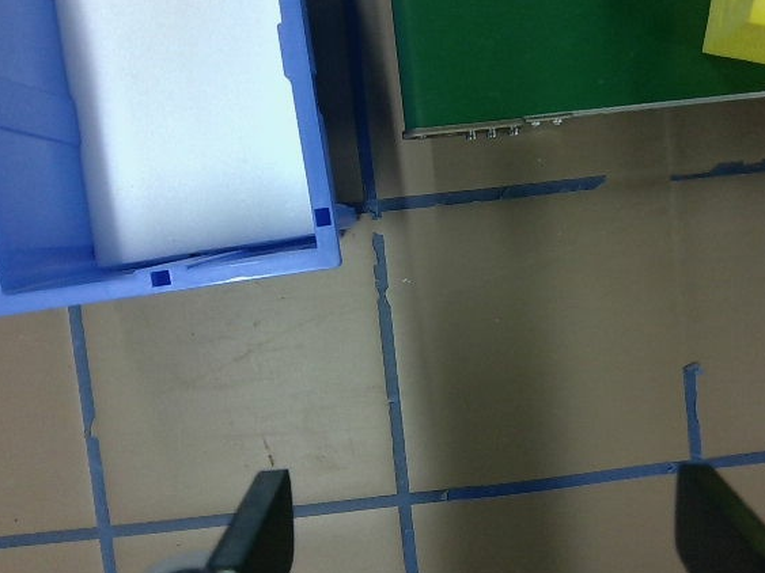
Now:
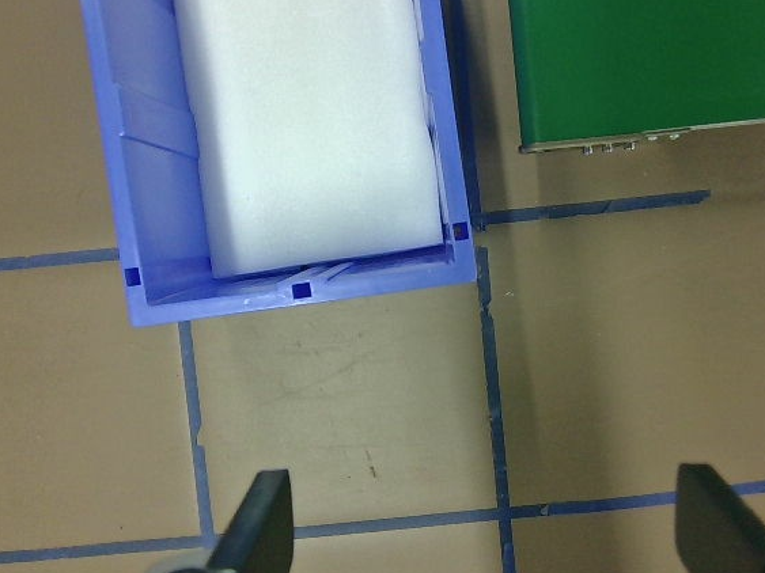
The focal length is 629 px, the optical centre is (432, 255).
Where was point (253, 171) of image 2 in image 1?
[137, 158]
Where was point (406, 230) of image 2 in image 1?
[296, 217]
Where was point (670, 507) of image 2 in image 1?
[569, 491]
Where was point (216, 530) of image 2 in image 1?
[113, 521]
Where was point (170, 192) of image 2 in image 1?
[40, 179]
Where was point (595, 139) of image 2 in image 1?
[478, 124]
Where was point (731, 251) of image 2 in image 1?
[626, 237]
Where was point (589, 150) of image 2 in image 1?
[472, 135]
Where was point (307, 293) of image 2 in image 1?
[167, 281]
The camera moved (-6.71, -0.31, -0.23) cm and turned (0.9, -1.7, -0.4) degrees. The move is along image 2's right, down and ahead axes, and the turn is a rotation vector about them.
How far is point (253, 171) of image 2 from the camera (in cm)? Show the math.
In image 1: (137, 158)
Lens distortion: small
Without the rotation = (137, 158) rotated by (-0.9, 1.7, 0.4) degrees = (161, 167)
Parallax in x = 161 - 253 = -92 px
Pixels from centre = 161 - 432 = -271 px
Depth = (focal length * move right - pixels from centre * move ahead) / parallax = (629 * (-6.71) - (-271) * (-0.23)) / (-92) = (-4220.59 - 62.33) / (-92) = -4282.92 / (-92) = 46.6 cm
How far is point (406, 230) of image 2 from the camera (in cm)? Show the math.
In image 1: (296, 217)
Lens distortion: small
Without the rotation = (296, 217) rotated by (-0.9, 1.7, 0.4) degrees = (316, 226)
Parallax in x = 316 - 406 = -90 px
Pixels from centre = 316 - 432 = -116 px
Depth = (focal length * move right - pixels from centre * move ahead) / parallax = (629 * (-6.71) - (-116) * (-0.23)) / (-90) = (-4220.59 - 26.68) / (-90) = -4247.27 / (-90) = 47.2 cm
